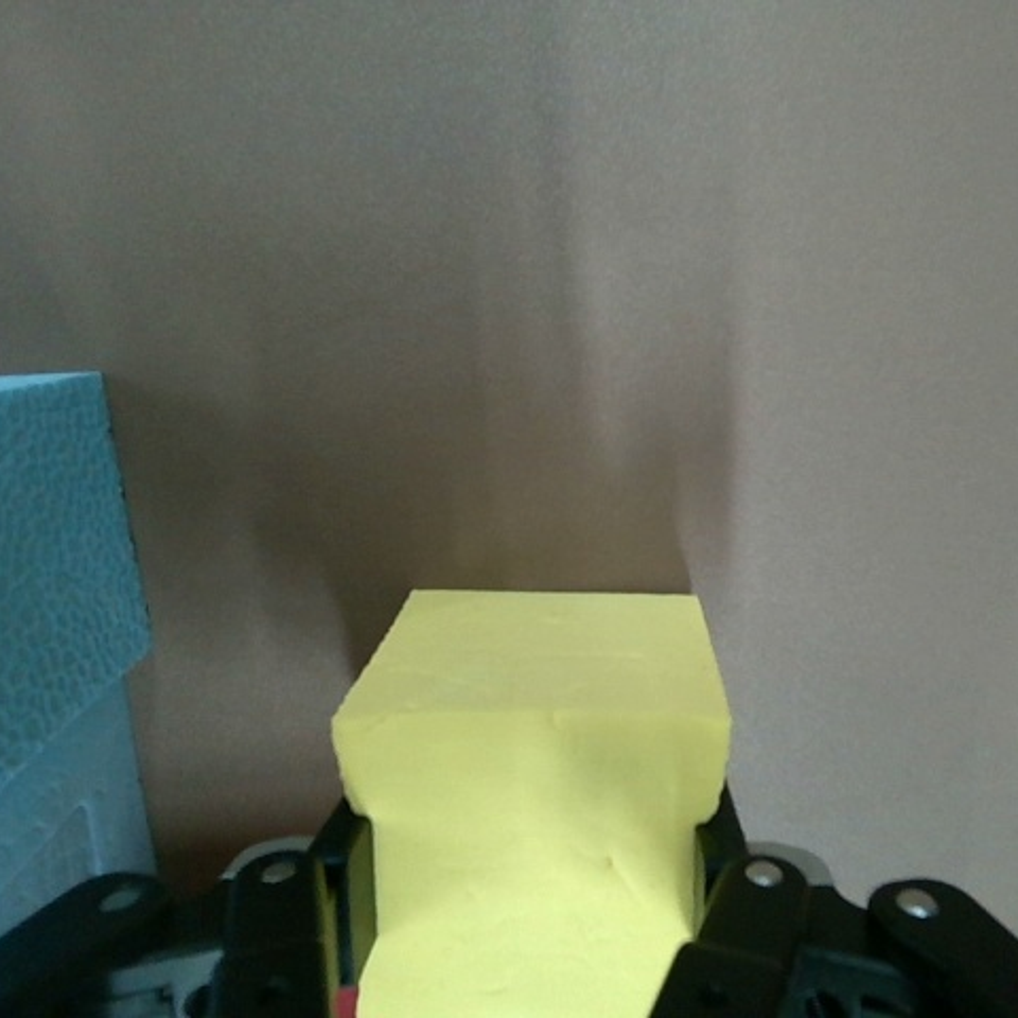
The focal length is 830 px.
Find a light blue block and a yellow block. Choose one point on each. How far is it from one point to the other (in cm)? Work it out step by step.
Light blue block: at (28, 620), depth ≈ 13.5 cm
Yellow block: at (533, 741), depth ≈ 12.8 cm
Offset across the image ≈ 8.6 cm
Depth offset = 13.5 - 12.8 = 0.7 cm
Straight-line distance = √(offset across the image² + depth offset²) = √(8.6² + 0.7²) = 8.6 cm
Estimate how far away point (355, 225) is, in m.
0.16
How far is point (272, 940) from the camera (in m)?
0.09
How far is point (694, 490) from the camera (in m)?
0.18
